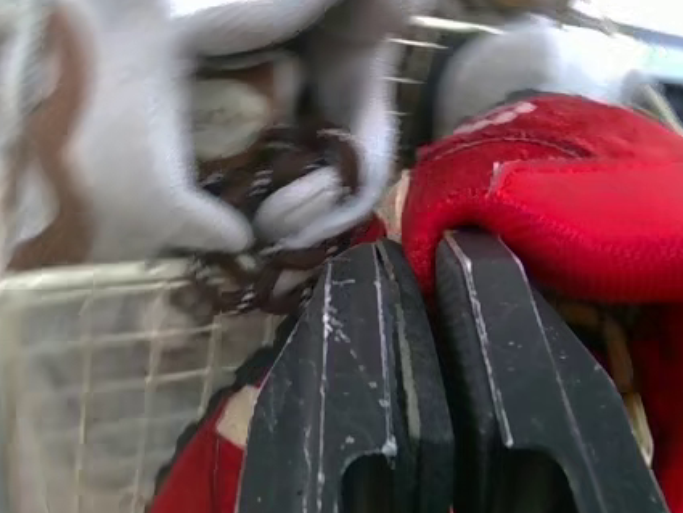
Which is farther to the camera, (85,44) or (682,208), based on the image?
(85,44)

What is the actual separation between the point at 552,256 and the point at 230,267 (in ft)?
0.244

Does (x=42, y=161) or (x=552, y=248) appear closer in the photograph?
(x=552, y=248)

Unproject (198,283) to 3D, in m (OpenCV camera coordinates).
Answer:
(-0.031, 0.005, 0.140)

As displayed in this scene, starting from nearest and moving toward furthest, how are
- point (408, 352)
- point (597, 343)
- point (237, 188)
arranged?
point (408, 352) → point (597, 343) → point (237, 188)

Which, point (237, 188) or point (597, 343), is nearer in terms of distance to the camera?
point (597, 343)

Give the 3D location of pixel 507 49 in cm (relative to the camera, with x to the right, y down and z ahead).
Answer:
(5.3, -6.6, 19.8)

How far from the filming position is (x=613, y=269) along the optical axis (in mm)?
80

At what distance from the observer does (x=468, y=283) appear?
7.3cm

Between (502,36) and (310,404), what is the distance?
17.5cm

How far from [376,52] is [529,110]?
0.034 meters

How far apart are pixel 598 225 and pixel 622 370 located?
26mm

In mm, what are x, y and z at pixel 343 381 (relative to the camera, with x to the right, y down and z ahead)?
(0, 12, 61)

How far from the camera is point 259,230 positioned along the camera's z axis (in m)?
0.131

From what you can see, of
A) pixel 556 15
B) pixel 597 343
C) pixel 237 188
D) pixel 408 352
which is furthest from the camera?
pixel 556 15

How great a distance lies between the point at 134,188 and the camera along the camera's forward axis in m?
0.119

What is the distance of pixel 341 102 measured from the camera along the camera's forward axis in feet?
0.445

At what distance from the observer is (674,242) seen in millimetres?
80

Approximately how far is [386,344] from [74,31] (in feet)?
0.308

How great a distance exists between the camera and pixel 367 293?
0.070 metres

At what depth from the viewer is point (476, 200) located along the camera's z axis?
3.34 inches

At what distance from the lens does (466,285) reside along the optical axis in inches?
2.88

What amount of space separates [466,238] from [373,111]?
0.060 metres
